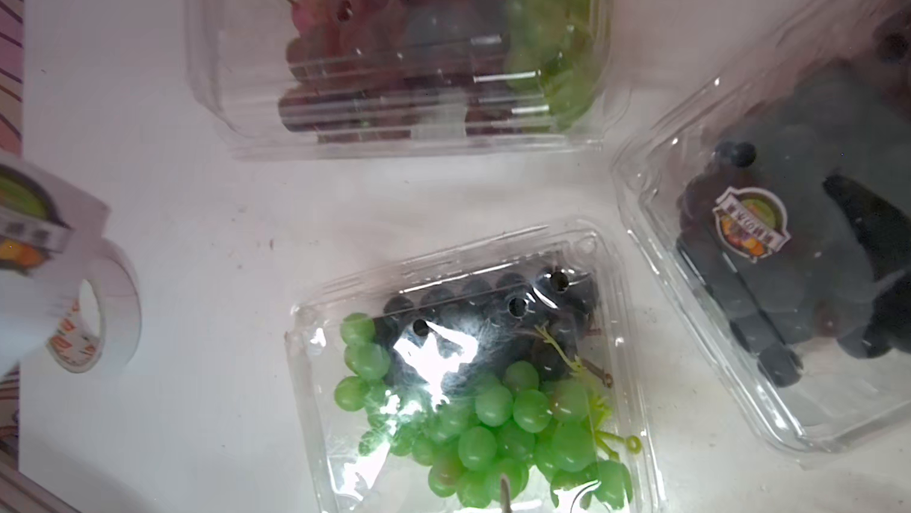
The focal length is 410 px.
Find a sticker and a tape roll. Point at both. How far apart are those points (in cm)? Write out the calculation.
Sticker: pixel (751, 218), depth: about 13.7 cm
Tape roll: pixel (101, 348), depth: about 33.0 cm
Offset in the image plane: about 41.6 cm
Depth offset = 33.0 - 13.7 = 19.3 cm
Distance = sqrt(offset in the image plane^2 + depth offset^2) = sqrt(41.6^2 + 19.3^2) = 45.9 cm
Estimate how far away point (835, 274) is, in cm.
13.4
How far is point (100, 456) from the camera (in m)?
0.38
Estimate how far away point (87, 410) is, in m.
0.38
